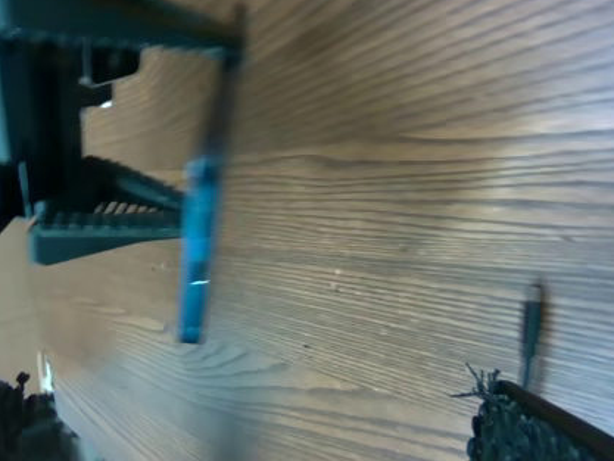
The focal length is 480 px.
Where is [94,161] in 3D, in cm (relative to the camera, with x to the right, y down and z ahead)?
(-10.5, -3.4, 22.6)

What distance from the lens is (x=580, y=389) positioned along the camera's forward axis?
23.9cm

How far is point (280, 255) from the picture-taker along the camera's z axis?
0.359m

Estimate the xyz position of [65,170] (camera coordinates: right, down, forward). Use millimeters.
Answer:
(-111, -28, 209)

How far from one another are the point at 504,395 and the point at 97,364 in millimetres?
664

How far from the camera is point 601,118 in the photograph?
0.215 m

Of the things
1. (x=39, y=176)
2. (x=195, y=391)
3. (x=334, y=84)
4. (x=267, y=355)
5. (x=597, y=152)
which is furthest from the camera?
(x=195, y=391)

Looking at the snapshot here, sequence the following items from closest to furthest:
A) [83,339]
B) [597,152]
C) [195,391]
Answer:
[597,152]
[195,391]
[83,339]

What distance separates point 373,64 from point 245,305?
0.710 ft

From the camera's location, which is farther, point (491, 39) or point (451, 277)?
point (451, 277)

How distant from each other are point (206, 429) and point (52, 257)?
0.345 m

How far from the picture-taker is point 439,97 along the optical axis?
259mm

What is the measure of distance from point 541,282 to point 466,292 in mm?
38

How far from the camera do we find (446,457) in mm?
293

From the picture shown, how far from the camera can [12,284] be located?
2.518ft

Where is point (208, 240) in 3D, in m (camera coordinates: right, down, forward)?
(-0.027, 0.003, 0.127)

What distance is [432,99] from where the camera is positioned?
0.262 meters

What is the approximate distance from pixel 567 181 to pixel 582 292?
5.1 cm

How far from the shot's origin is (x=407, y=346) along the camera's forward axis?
0.979 feet

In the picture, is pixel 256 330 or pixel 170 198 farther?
pixel 256 330

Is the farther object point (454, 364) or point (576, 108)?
point (454, 364)

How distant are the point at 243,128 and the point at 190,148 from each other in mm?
73

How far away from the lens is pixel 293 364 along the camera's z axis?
0.370 meters
